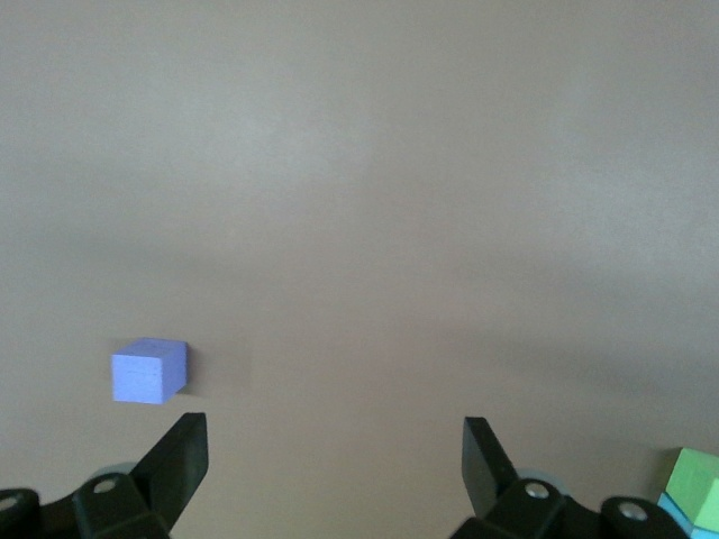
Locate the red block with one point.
Not visible.
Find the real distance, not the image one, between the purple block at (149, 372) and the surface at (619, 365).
About 55.2 centimetres.
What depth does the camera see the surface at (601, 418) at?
About 52.4 centimetres.
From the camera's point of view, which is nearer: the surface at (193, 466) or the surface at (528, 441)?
The surface at (193, 466).
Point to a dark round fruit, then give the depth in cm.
No dark round fruit in this image.
